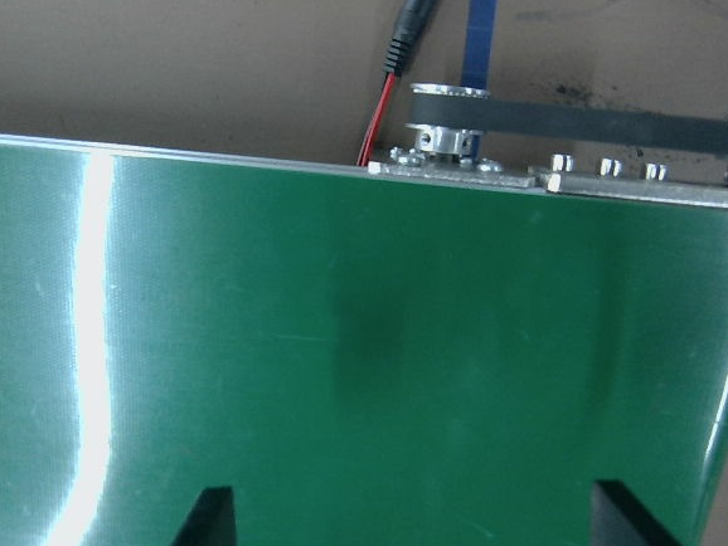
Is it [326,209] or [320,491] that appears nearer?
[326,209]

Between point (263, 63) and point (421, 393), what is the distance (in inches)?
5.42

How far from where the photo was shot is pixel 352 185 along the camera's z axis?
0.17m

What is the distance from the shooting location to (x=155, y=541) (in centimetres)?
19.9

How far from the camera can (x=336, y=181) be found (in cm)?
16.8

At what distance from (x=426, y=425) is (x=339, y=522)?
46 mm

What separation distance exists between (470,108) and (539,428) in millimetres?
105

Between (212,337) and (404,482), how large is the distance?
0.08 meters

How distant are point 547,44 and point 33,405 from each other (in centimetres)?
22.3

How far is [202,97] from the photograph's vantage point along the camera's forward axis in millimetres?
228

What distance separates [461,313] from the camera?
179 mm

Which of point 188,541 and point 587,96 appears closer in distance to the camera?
point 188,541

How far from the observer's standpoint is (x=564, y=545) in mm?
200

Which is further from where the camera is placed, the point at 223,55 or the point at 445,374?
the point at 223,55

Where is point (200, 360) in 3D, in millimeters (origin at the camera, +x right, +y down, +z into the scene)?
(-51, 28, 183)

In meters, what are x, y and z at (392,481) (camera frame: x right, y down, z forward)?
(0.009, 0.070, 0.194)

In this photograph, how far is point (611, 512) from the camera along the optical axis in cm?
13.1

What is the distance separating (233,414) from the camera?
0.19 meters

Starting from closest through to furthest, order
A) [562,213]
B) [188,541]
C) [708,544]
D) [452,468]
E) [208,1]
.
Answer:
[188,541], [562,213], [452,468], [208,1], [708,544]

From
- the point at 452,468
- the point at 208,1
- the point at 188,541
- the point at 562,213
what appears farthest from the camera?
the point at 208,1

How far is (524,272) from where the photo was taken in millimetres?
175

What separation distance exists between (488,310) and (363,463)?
66 mm

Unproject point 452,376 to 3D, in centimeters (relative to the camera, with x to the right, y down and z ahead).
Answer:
(2.8, 3.3, 18.5)
